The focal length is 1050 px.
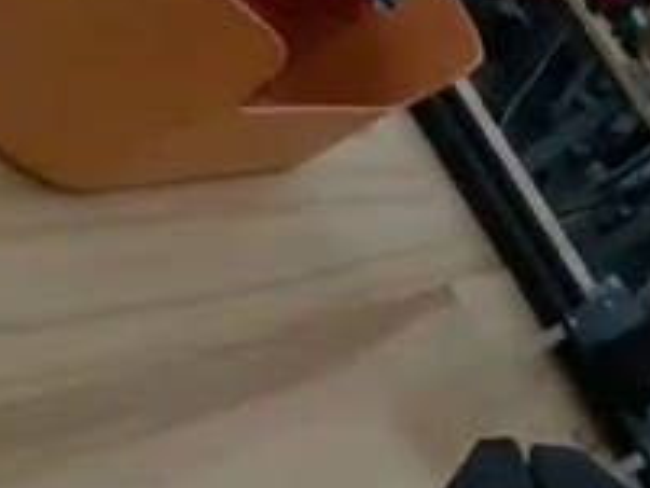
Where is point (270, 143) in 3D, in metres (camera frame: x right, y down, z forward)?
(-0.024, -0.045, 0.489)

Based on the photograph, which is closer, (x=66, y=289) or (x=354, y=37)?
(x=66, y=289)

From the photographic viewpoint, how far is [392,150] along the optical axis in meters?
0.722

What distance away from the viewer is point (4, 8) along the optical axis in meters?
0.378

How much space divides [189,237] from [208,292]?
0.090ft

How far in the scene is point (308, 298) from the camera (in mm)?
520

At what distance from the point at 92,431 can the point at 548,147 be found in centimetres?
315.4

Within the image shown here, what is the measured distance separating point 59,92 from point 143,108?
1.14 inches

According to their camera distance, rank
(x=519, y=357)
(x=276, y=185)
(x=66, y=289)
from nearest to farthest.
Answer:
1. (x=66, y=289)
2. (x=276, y=185)
3. (x=519, y=357)

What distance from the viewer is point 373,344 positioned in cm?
54.4

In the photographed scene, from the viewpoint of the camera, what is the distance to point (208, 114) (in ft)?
1.295

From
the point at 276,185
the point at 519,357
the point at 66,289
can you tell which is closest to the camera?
the point at 66,289

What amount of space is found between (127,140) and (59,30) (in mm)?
48

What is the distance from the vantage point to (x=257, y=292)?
0.487 metres

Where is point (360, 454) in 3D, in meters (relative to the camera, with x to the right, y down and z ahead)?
(0.017, 0.097, 0.477)

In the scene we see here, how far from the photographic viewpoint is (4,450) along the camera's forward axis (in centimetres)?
32.7

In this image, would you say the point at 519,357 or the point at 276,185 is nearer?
the point at 276,185

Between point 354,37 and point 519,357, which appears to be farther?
point 519,357

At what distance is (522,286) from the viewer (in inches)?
30.49

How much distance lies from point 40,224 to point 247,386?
0.106m

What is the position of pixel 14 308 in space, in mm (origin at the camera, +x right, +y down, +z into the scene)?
(-104, 23, 366)

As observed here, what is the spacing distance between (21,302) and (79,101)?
0.240 feet

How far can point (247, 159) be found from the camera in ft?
1.636
